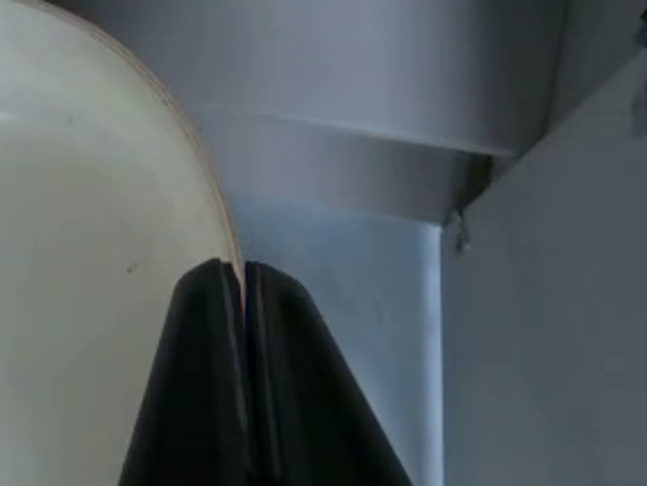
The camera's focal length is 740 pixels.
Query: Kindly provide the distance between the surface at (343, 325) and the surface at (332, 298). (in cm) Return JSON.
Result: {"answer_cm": 3}
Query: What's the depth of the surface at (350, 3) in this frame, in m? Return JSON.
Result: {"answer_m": 0.61}
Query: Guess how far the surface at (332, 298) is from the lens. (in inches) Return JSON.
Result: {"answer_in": 35}
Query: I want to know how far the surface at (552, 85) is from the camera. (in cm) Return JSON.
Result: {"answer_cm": 61}
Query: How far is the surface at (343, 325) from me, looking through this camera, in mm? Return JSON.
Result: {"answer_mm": 885}
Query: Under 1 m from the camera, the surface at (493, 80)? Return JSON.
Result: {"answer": true}
